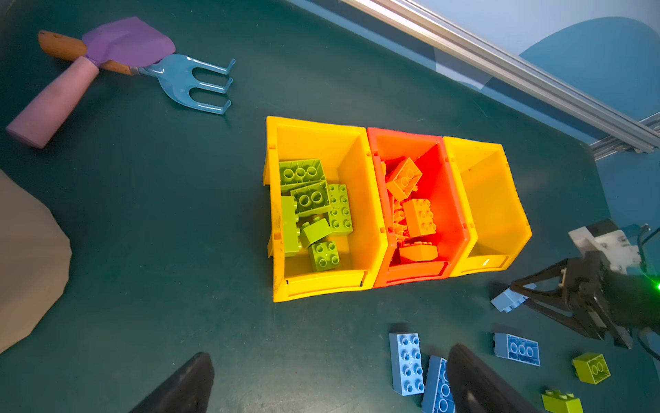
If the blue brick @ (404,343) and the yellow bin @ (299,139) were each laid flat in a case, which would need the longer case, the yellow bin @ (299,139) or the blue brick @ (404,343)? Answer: The yellow bin.
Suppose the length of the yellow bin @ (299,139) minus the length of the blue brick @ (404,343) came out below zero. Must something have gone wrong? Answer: Yes.
